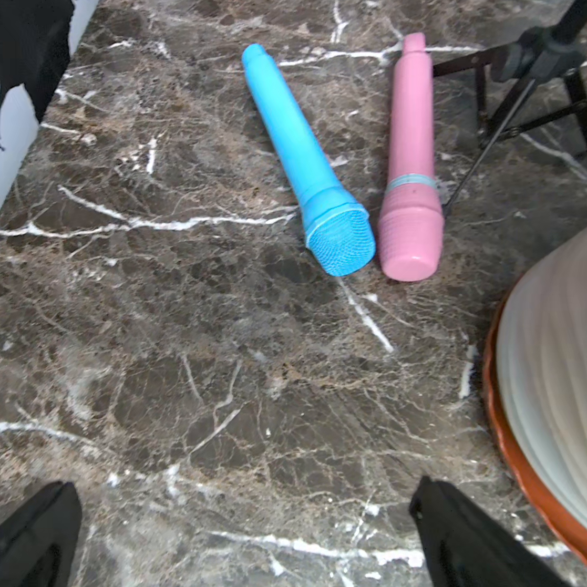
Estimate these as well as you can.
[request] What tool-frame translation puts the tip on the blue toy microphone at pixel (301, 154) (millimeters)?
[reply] Right: 45 millimetres, up: 55 millimetres, forward: 242 millimetres
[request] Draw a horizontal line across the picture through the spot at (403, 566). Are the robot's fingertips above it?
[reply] Yes
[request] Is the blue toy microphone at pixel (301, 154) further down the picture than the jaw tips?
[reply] No
